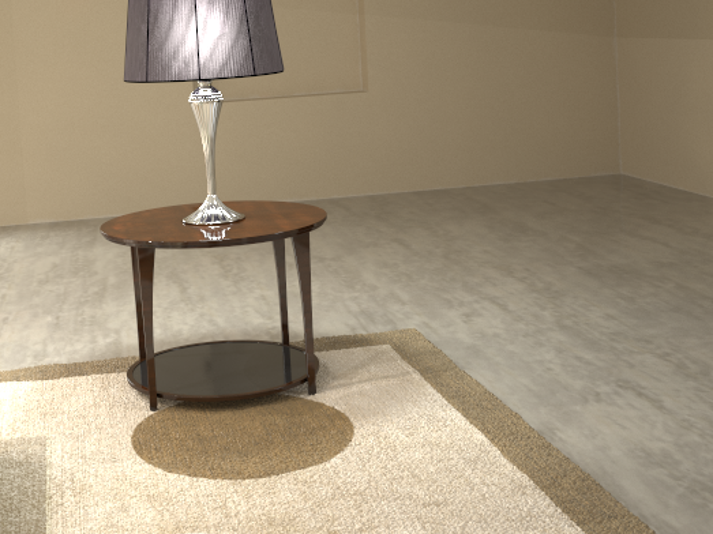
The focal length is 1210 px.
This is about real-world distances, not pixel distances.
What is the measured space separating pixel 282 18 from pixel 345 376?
148 inches

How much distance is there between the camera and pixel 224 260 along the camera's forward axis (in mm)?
5487

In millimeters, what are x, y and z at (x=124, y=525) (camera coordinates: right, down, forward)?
(-511, 564, 2707)

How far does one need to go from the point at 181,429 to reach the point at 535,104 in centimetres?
454

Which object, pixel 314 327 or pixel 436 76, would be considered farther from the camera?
pixel 436 76

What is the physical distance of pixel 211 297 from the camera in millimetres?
4801

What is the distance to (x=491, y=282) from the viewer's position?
4870 mm

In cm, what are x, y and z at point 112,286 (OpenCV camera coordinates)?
(-102, 9, 506)

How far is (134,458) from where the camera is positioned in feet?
10.1

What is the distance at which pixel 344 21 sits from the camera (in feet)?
23.2

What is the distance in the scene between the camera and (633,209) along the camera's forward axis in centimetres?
633

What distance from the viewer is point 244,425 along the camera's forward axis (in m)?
3.29

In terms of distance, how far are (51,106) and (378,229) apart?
2.02 meters

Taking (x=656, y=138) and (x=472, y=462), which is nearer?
(x=472, y=462)

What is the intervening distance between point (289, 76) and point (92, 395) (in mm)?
3798

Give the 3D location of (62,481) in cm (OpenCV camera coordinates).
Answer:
(-71, 52, 295)

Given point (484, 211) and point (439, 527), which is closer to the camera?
point (439, 527)

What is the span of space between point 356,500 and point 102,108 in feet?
14.3

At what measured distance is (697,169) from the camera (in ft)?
21.9

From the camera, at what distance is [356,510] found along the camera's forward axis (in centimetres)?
276

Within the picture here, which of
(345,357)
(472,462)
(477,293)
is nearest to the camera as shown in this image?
(472,462)

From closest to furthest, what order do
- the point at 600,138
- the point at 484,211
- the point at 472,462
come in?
1. the point at 472,462
2. the point at 484,211
3. the point at 600,138

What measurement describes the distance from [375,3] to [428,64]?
1.59 feet
